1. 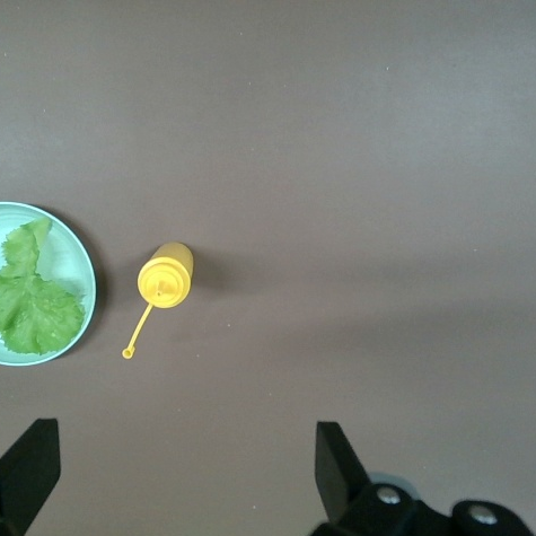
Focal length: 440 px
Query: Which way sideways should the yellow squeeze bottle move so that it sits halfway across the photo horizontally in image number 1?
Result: right
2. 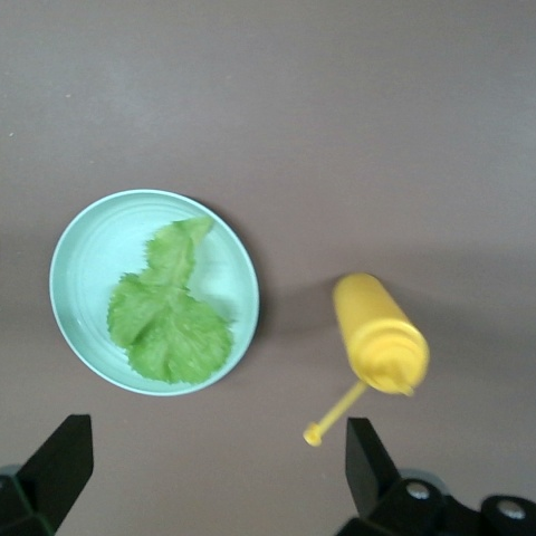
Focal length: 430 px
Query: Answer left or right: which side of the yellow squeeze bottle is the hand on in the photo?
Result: left
